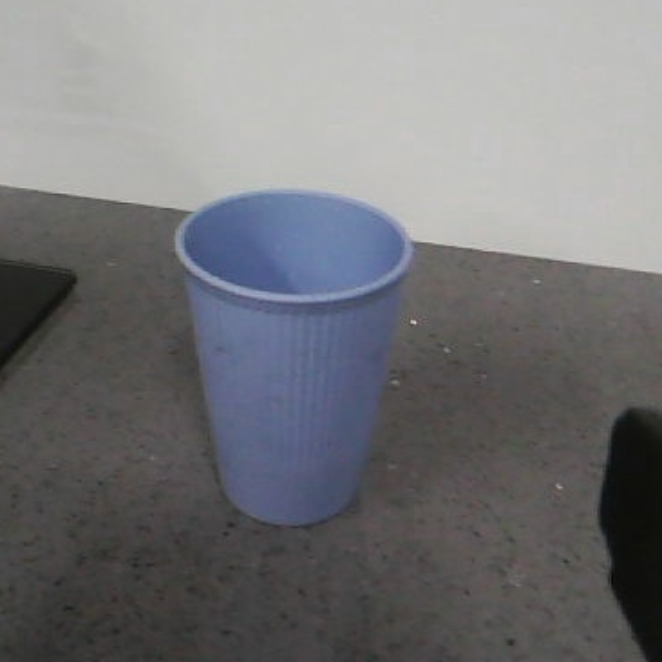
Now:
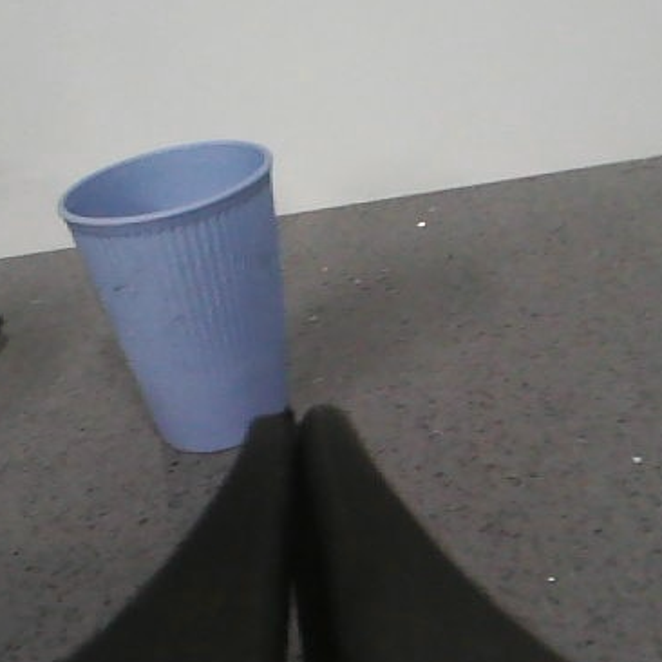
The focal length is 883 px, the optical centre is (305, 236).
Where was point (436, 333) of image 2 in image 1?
[525, 448]
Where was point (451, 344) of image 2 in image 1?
[539, 468]
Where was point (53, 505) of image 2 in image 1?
[100, 535]
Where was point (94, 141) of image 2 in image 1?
[210, 110]
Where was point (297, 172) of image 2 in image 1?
[402, 199]
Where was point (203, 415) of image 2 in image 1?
[276, 491]
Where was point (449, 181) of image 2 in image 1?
[560, 252]
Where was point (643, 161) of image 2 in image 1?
out of view
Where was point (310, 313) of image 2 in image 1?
[393, 375]
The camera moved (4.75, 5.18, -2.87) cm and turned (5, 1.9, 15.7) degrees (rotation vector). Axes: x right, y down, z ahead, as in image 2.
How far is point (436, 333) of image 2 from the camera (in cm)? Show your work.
Match in image 1: (525, 448)
Lens distortion: small
With the camera's turn undone = (525, 448) rotated by (-5, -1.9, -15.7) degrees = (559, 463)
Parallax in y = 463 − 333 = 130 px
Pixels from centre = 463 − 236 = 227 px
Depth = (focal length × move down − pixels from centre × move ahead) / parallax = (883 × 5.18 − 227 × (-2.87)) / 130 = (4573.94 − (-651.49)) / 130 = 5225.43 / 130 = 40.2 cm
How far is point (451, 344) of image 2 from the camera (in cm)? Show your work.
Match in image 1: (539, 468)
Lens distortion: small
With the camera's turn undone = (539, 468) rotated by (-5, -1.9, -15.7) degrees = (579, 479)
Parallax in y = 479 − 344 = 135 px
Pixels from centre = 479 − 236 = 243 px
Depth = (focal length × move down − pixels from centre × move ahead) / parallax = (883 × 5.18 − 243 × (-2.87)) / 135 = (4573.94 − (-697.41)) / 135 = 5271.35 / 135 = 39.0 cm
